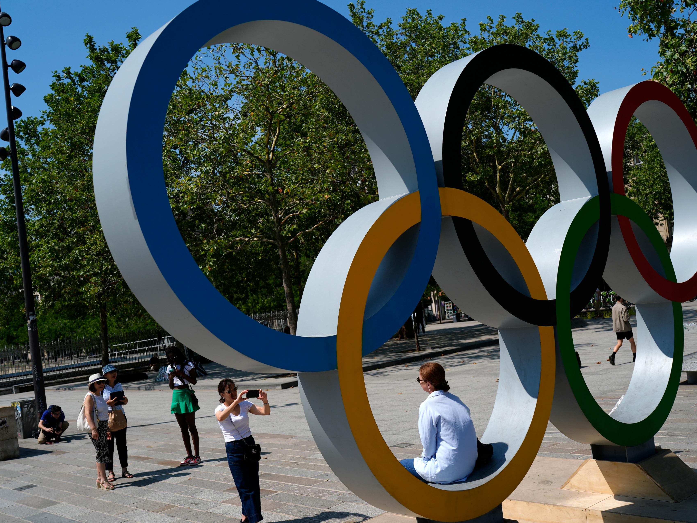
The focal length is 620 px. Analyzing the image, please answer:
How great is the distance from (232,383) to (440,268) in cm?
281

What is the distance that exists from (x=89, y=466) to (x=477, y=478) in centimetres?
798

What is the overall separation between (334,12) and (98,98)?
2398cm

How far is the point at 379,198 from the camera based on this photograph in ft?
15.3

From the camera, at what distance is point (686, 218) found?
7556 mm

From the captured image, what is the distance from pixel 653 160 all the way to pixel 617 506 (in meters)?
36.6

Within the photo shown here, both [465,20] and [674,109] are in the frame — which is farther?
[465,20]

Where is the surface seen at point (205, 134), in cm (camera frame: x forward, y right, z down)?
(1916, -440, -390)

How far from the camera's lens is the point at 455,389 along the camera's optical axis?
1417 centimetres

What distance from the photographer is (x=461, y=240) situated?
4.70 meters

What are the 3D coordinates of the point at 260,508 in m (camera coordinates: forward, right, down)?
(6.51, -0.92, 2.59)

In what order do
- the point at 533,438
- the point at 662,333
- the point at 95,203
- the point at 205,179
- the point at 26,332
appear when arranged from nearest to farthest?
the point at 533,438
the point at 662,333
the point at 205,179
the point at 95,203
the point at 26,332

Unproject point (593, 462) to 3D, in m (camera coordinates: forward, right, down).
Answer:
(5.94, 2.38, 1.95)

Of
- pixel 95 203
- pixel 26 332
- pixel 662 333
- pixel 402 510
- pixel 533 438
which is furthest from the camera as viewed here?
pixel 26 332

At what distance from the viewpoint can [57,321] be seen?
5242cm

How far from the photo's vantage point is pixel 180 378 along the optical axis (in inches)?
362

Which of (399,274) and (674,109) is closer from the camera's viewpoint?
(399,274)

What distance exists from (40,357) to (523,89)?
44.5 feet

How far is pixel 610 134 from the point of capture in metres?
6.26

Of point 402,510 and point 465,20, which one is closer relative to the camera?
point 402,510

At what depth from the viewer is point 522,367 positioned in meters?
5.21

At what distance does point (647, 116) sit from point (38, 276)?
23.1 metres

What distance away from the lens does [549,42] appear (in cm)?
2579
